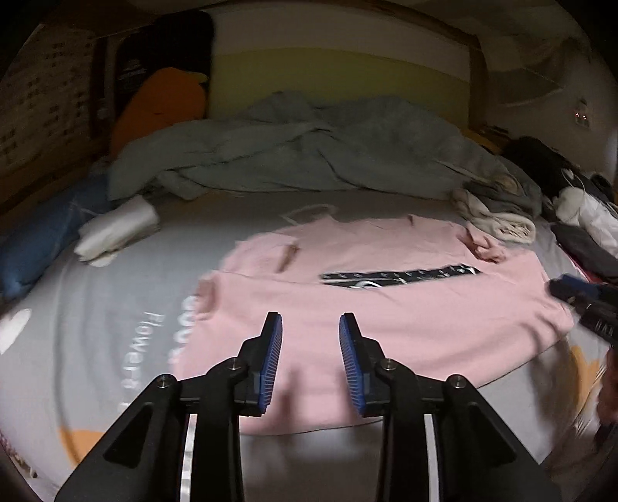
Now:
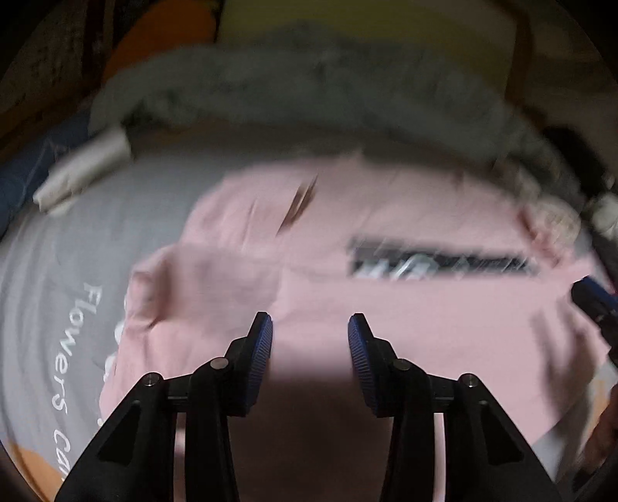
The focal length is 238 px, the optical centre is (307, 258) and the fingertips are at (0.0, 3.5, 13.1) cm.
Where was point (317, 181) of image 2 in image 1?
[300, 240]
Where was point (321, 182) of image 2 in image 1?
[303, 239]
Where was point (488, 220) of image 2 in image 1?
[435, 243]
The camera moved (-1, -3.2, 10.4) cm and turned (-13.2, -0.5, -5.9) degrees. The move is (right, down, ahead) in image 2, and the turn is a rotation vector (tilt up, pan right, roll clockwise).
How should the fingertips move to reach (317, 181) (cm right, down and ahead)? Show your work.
In image 1: (300, 240)
Lens distortion: small
With the camera's turn undone = (300, 240) rotated by (13.2, 0.5, 5.9) degrees = (307, 182)
Shift in x = 307 − 317 = -10 px
Pixels from centre = 307 − 307 = 0 px
Depth = (focal length × move right − pixels from centre × move ahead) ÷ shift = (238 × (-1) − 0 × 10.4) ÷ (-10) = (-238 − 0) ÷ (-10) = -238 ÷ (-10) = 23.8 cm
Right of the camera ≈ 1.0 cm
Down from the camera ≈ -8.0 cm
Offset = (right, down, depth) − fingertips = (1.0, -8.0, 23.8) − (0.0, 3.5, 13.1) = (1.0, -11.5, 10.7) cm
If I closed now, would that point be between the fingertips? no
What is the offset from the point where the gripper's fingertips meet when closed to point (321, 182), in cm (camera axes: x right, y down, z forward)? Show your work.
In image 1: (303, 239)
Lens distortion: too large to triangulate
Depth ≈ 24.8 cm
Right of the camera ≈ 1.5 cm
Down from the camera ≈ -8.2 cm
Offset = (right, down, depth) − fingertips = (1.5, -8.2, 24.8) − (0.0, 3.5, 13.1) = (1.5, -11.7, 11.7) cm
If I closed now, would that point be between the fingertips? no
